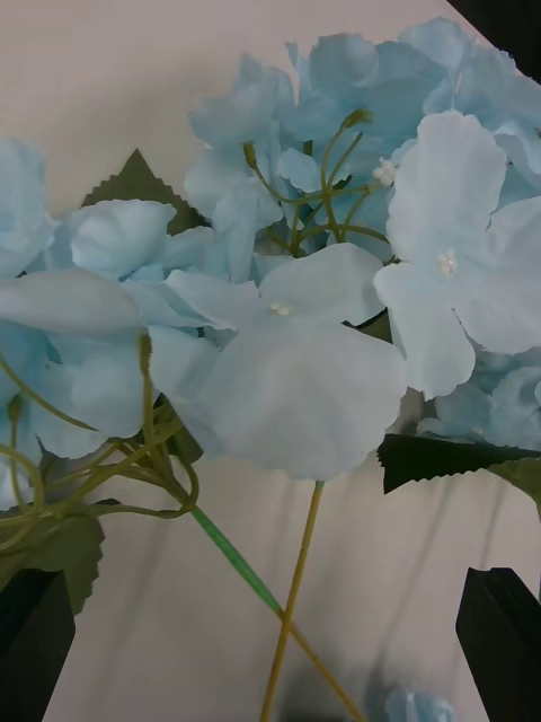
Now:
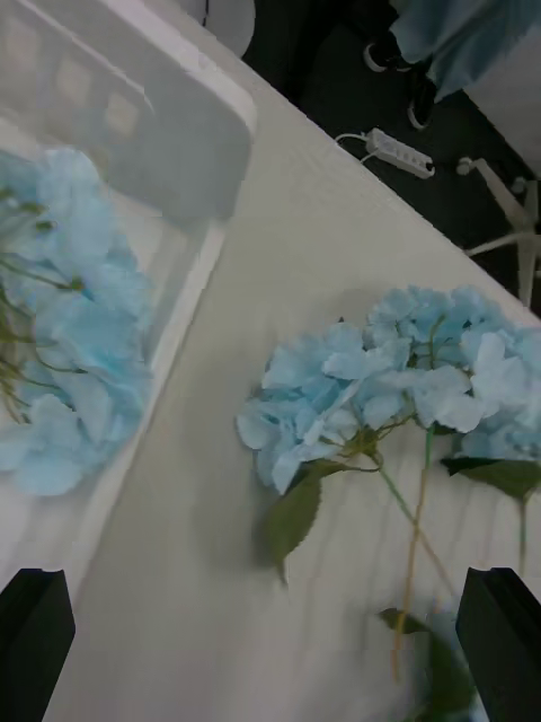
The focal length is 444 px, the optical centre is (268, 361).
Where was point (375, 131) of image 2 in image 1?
out of view
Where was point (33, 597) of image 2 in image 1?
on the gripper
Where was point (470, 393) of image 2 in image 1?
[376, 326]
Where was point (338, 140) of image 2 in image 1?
out of view
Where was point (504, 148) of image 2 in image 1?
out of view
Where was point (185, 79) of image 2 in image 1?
out of view
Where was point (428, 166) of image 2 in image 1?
out of view
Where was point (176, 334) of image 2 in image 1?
out of view
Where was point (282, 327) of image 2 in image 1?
out of view
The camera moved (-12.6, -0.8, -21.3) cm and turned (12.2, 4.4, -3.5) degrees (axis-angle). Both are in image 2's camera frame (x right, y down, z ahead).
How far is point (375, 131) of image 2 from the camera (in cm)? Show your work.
Match in image 1: out of view, so can't triangulate
Estimated depth ≈ 149.8 cm
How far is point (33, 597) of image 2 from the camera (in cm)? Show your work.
Match in image 1: it moves with the camera, so can't triangulate
Estimated depth ≈ 9.2 cm
